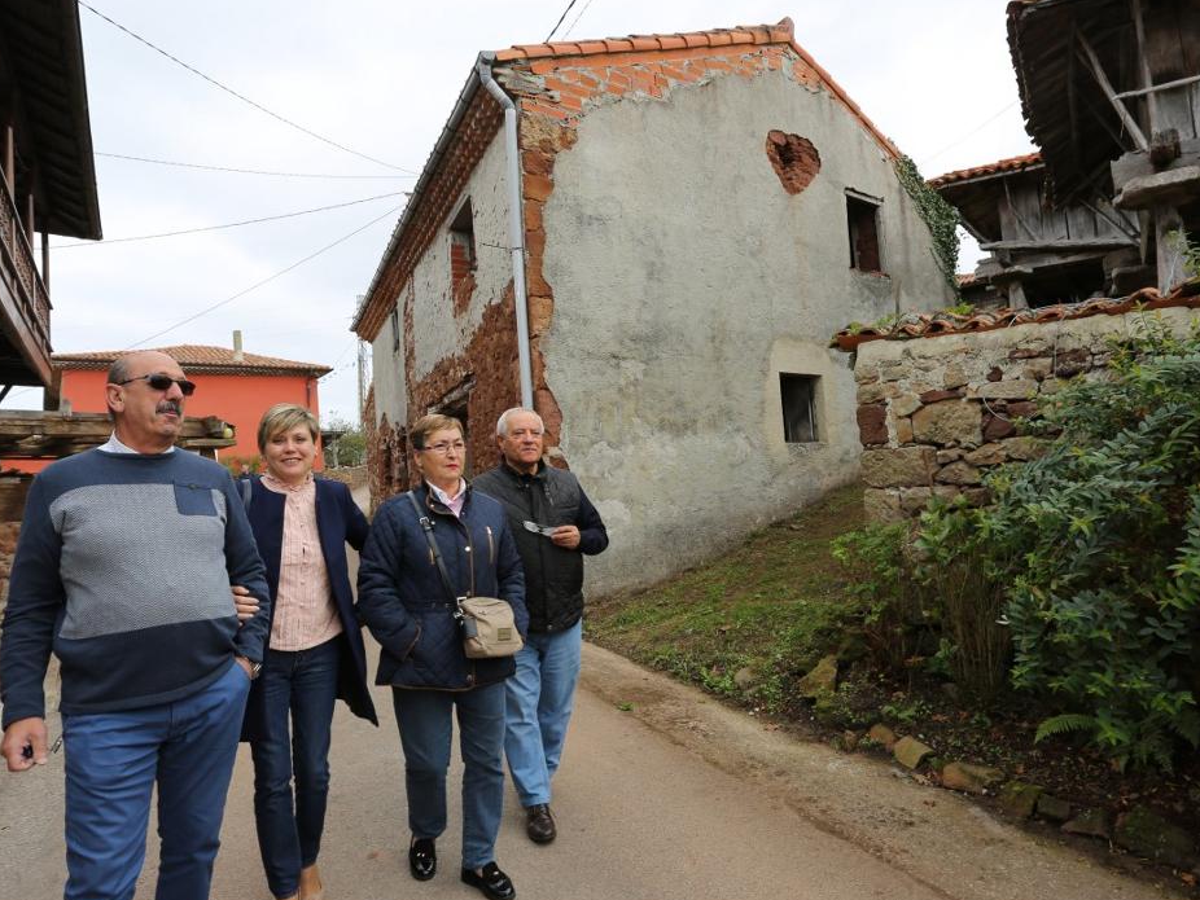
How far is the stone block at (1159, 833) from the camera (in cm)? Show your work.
Endpoints: (1117, 820), (1193, 855)
Real span ≈ 31.6 cm
Span in pixels = √((1193 − 1117)² + (855 − 820)²) = 84 px
Focal length ≈ 820 px
Distance from the camera = focal length × real span ÷ span in pixels = 820 × 31.6 ÷ 84 = 308.5 cm
